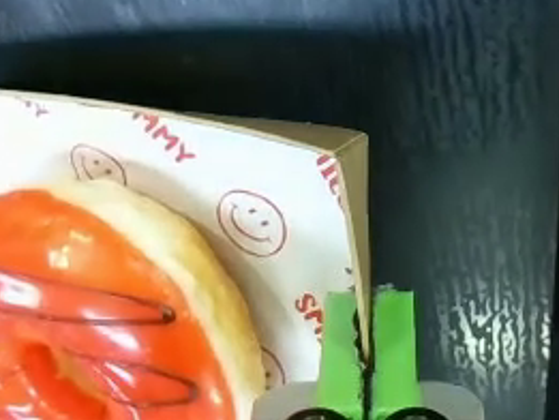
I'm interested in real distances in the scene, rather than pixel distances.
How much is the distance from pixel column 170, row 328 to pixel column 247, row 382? 21 millimeters or so.
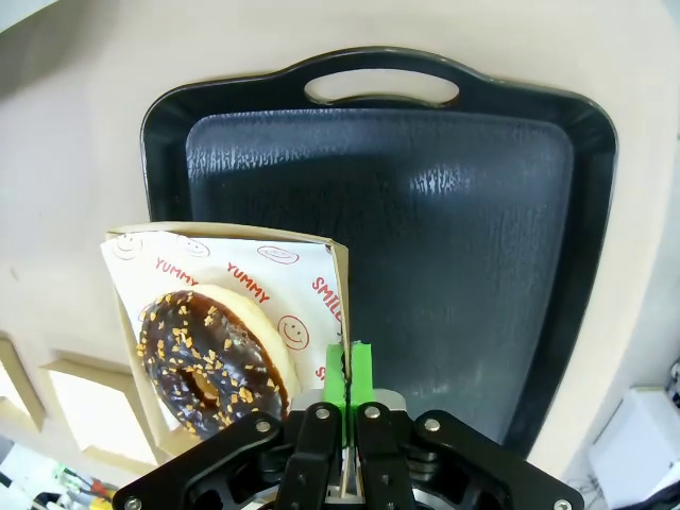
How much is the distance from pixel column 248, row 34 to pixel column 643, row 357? 1835 millimeters or so.
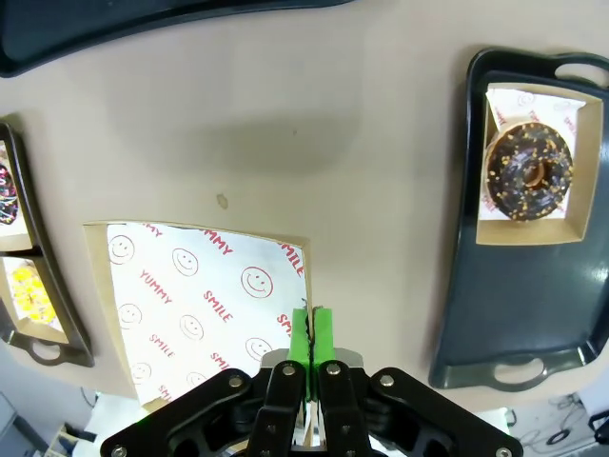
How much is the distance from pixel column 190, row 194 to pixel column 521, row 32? 362 millimeters or so.
